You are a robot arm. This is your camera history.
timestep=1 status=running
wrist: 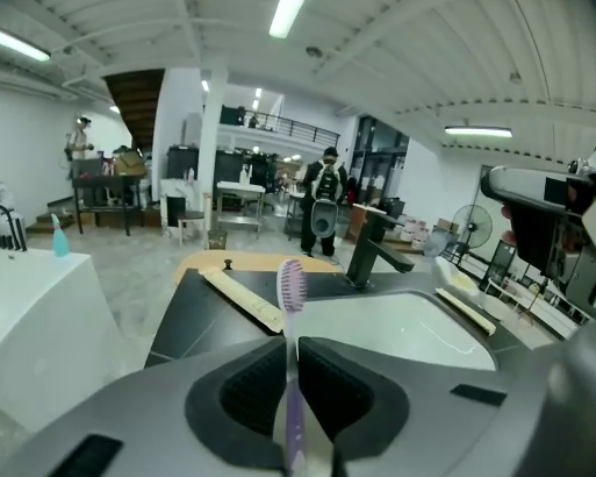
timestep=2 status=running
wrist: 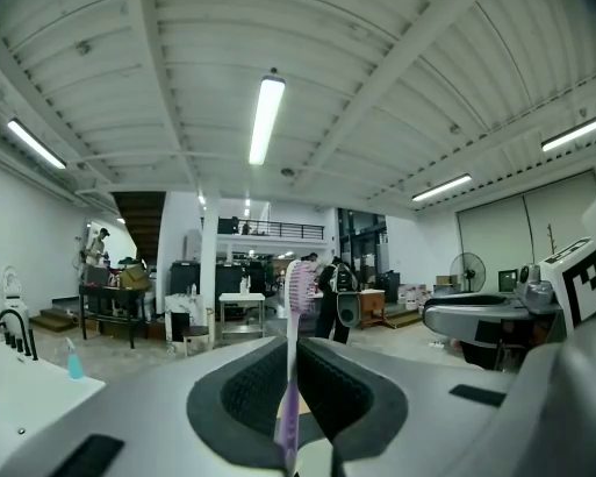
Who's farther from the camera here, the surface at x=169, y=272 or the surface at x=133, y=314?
Probably the surface at x=169, y=272.

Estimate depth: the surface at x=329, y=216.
549 cm or so.

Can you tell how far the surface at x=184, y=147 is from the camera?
About 197 cm from the camera.

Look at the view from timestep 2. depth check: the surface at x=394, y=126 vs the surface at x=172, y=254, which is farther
The surface at x=172, y=254 sits farther back.

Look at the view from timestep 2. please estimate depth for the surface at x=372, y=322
Looks like 324 cm.

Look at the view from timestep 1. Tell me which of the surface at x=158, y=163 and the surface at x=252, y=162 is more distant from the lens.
I'd go with the surface at x=252, y=162.

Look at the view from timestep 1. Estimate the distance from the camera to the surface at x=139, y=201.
226 cm from the camera.

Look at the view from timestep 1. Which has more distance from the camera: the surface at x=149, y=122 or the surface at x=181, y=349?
The surface at x=149, y=122, it's more distant.

